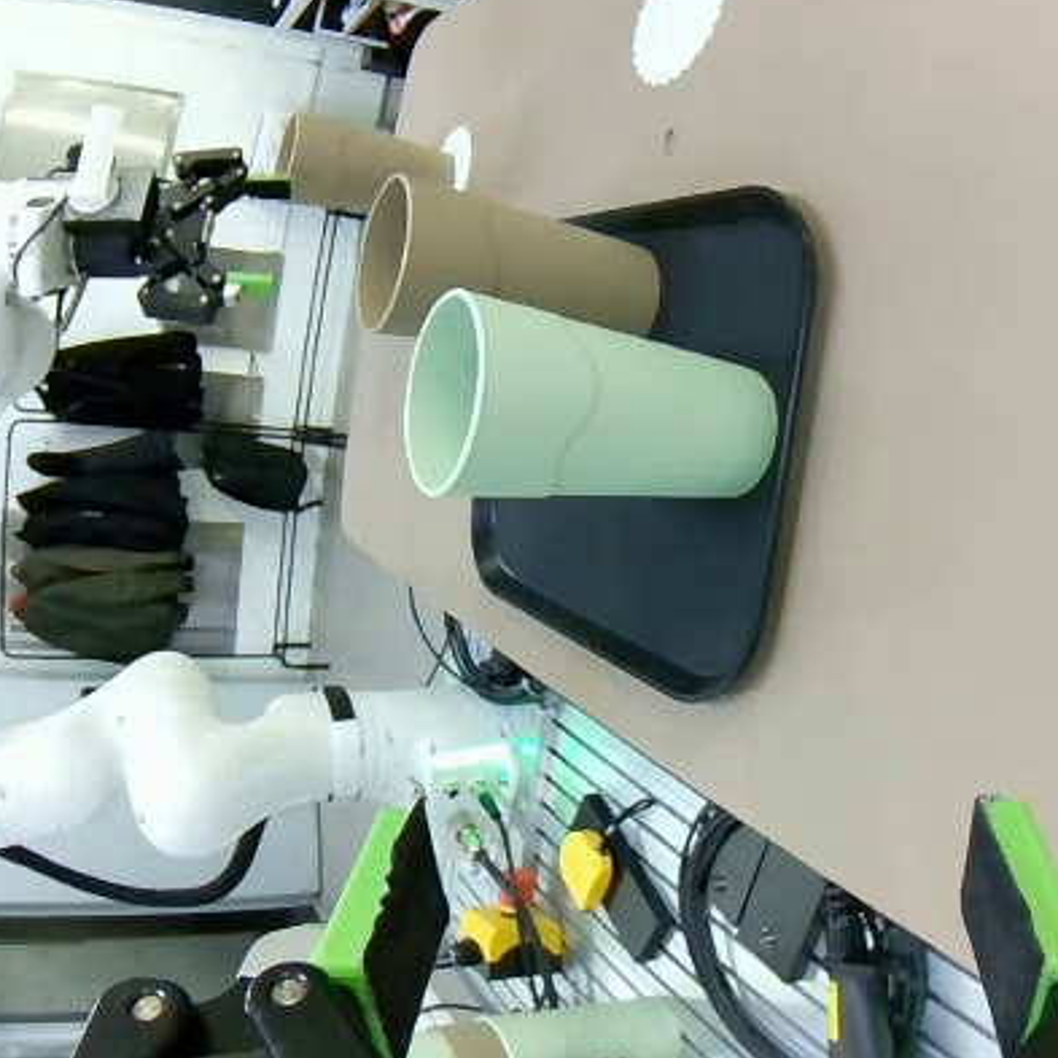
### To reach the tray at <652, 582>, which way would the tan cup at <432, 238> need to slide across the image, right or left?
right

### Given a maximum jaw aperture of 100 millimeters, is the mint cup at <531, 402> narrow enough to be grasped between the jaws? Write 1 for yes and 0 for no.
1

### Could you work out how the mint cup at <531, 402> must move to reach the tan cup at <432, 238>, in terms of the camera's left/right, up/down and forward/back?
left by 65 millimeters / up by 97 millimeters / forward by 82 millimeters

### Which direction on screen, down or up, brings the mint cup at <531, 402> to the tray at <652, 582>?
down

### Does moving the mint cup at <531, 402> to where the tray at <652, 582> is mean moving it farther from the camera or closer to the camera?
farther

